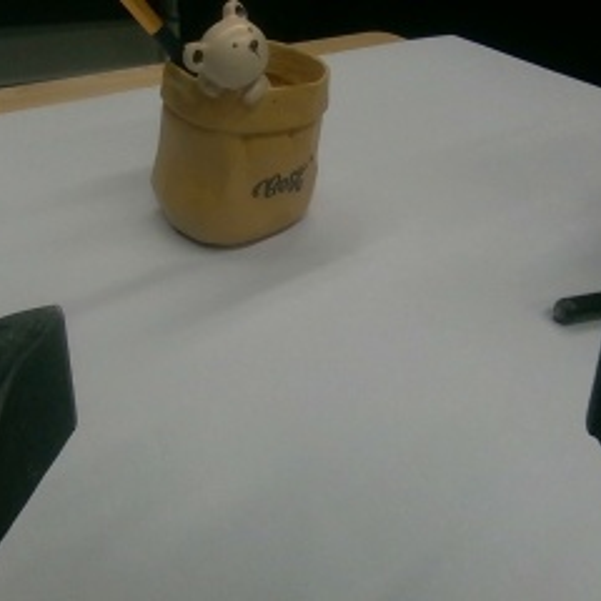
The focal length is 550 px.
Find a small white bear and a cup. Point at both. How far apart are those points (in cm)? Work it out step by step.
Small white bear: pixel (229, 56), depth: about 20.4 cm
Cup: pixel (236, 169), depth: about 24.0 cm
Offset across the image: about 3.4 cm
Depth offset = 24.0 - 20.4 = 3.6 cm
Straight-line distance = sqrt(offset across the image^2 + depth offset^2) = sqrt(3.4^2 + 3.6^2) = 5.0 cm
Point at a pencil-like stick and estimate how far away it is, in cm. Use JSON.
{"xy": [166, 38], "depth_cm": 22.4}
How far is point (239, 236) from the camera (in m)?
0.261
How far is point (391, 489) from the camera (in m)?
0.178
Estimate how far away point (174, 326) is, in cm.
22.5
